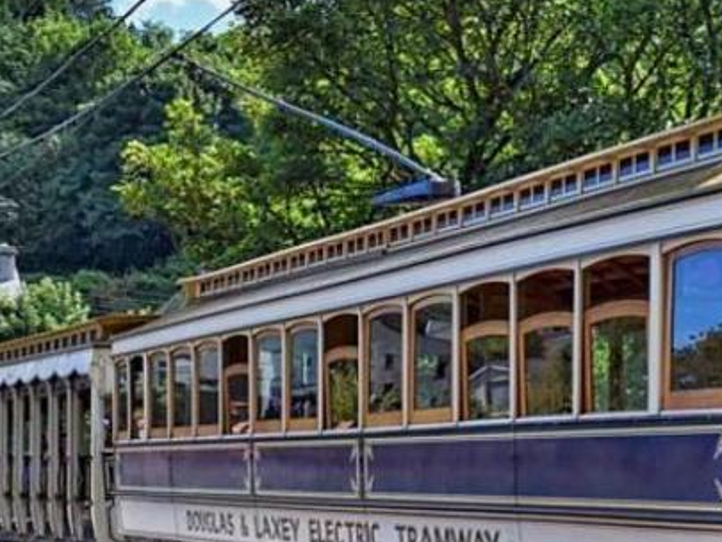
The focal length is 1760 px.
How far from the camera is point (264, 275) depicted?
14.7 metres

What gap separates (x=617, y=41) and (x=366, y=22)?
12.0 ft

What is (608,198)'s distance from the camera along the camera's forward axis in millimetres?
9312

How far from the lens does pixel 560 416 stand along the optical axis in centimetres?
900

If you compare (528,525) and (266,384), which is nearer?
(528,525)

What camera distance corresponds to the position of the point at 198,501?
47.8ft

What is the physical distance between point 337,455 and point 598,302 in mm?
3395

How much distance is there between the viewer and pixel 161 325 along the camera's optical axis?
15.5m

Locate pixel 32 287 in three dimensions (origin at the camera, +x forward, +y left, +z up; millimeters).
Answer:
(49749, 8934, -492)

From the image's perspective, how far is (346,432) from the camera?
11587mm

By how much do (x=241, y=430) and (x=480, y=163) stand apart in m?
11.1

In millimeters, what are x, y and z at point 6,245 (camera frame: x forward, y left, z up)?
(68413, 13246, 932)

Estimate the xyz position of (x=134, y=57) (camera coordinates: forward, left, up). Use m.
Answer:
(72.73, 8.99, 8.52)

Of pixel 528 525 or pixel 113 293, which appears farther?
pixel 113 293

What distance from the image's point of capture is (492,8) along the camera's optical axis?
923 inches

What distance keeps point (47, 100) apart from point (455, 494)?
227ft

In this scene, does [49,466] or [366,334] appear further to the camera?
[49,466]

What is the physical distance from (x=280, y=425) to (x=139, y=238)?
2468 inches

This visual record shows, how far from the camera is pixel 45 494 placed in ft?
61.7

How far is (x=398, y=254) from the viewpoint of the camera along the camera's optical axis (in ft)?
37.0

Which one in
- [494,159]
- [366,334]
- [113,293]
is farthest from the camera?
[113,293]

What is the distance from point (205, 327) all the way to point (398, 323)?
12.2ft

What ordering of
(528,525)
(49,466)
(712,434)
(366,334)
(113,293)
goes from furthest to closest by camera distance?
(113,293) > (49,466) > (366,334) > (528,525) > (712,434)
